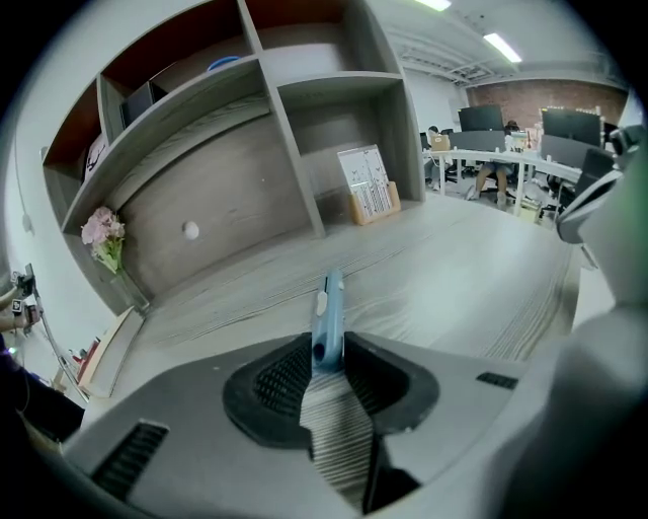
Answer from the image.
Is the point at (395, 145) further back in the scene than the knife near (327, 309)? True or false?
true
Estimate depth: the point at (256, 321). [mm]
157
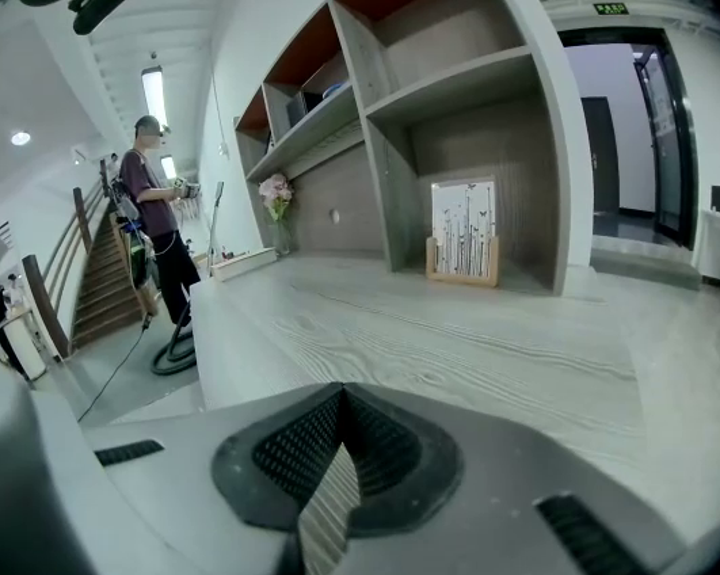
Is the point at (341, 200) further back in the scene than the bare desktop near (472, 336)? True or false?
true
Estimate depth: the point at (204, 387). [mm]
155
